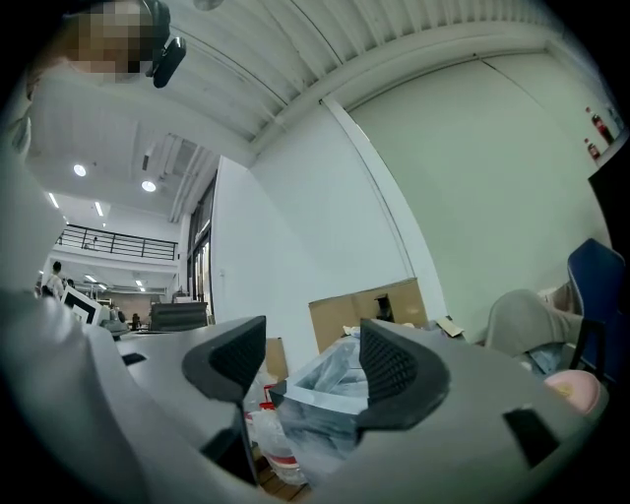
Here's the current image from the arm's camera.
What's the camera depth reading for the point at x=270, y=176? In m, please. Round it. Just the number.
1.4
Could you work out the distance between the point at x=279, y=183 and the point at x=430, y=149? In m, please. Round it. Just the number.
1.2
Of the point at x=325, y=118 and the point at x=195, y=280, which one is farther from the camera?
point at x=195, y=280
In terms of distance to the camera, which is greater: the point at x=393, y=156 or the point at x=279, y=183?
point at x=279, y=183
Give the depth of the point at x=430, y=149 relative to the camera. In m, please. Round it. Just the number.
0.7
the camera and the point at x=256, y=189 more than 3 m apart?
Nope
